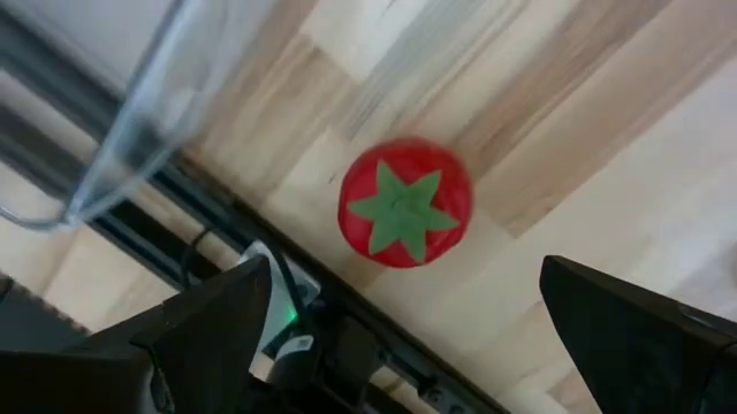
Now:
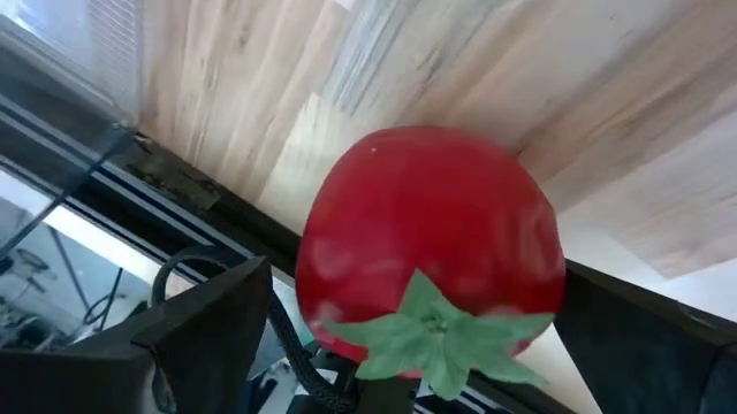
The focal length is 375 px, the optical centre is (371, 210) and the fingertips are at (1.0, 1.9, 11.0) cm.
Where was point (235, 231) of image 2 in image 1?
[248, 223]
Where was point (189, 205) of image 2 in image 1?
[217, 198]
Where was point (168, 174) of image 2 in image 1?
[202, 178]
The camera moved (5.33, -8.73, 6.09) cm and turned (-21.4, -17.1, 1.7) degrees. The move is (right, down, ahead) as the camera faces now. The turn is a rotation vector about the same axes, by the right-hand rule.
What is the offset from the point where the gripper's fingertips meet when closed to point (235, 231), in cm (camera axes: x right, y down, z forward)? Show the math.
Match in image 1: (248, 223)
Lens distortion: small
Corrected for the turn = (248, 223) rotated by (21.4, 17.1, -1.7) degrees = (360, 82)
Shift in y = 82 − 231 = -149 px
Pixels from centre = 82 − 210 = -128 px
Depth = (focal length × move down − pixels from centre × move ahead) / shift = (375 × (-8.73) − (-128) × 6.09) / (-149) = (-3273.75 − (-779.52)) / (-149) = -2494.23 / (-149) = 16.7 cm
Right of the camera = (x − centre x) × depth / focal length = (235 − 371) × 16.7 / 375 = -6.1 cm
Down from the camera = (y − centre y) × depth / focal length = (231 − 210) × 16.7 / 375 = 0.9 cm
From the fingertips = (right, down, depth) − fingertips = (-6.1, 0.9, 16.7) − (1.0, 1.9, 11.0) = (-7.1, -1.0, 5.7) cm
Would the fingertips close on that exact spot? no
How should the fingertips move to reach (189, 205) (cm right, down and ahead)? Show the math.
Match in image 1: (217, 198)
Lens distortion: small
Corrected for the turn = (217, 198) rotated by (21.4, 17.1, -1.7) degrees = (328, 58)
Shift in y = 58 − 205 = -147 px
Pixels from centre = 58 − 210 = -152 px
Depth = (focal length × move down − pixels from centre × move ahead) / shift = (375 × (-8.73) − (-152) × 6.09) / (-147) = (-3273.75 − (-925.68)) / (-147) = -2348.07 / (-147) = 16.0 cm
Right of the camera = (x − centre x) × depth / focal length = (189 − 371) × 16.0 / 375 = -7.8 cm
Down from the camera = (y − centre y) × depth / focal length = (205 − 210) × 16.0 / 375 = -0.2 cm
From the fingertips = (right, down, depth) − fingertips = (-7.8, -0.2, 16.0) − (1.0, 1.9, 11.0) = (-8.8, -2.1, 5.0) cm
Would the fingertips close on that exact spot? no
